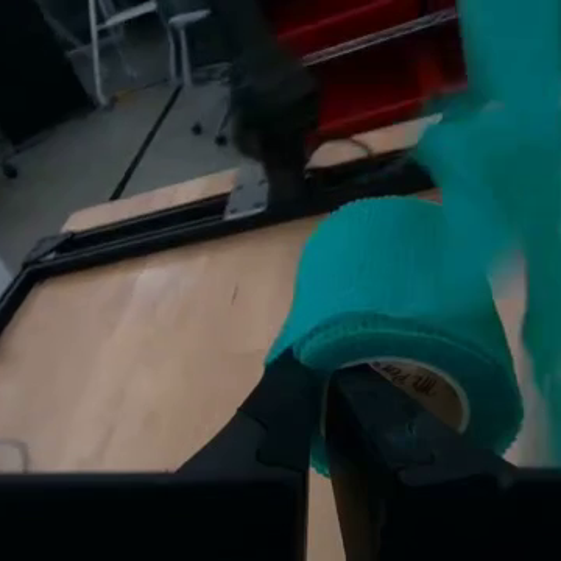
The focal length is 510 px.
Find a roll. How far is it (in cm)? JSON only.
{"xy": [377, 314], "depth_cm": 9.2}
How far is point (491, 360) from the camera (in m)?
0.093
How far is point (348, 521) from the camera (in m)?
0.086
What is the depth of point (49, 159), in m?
3.977
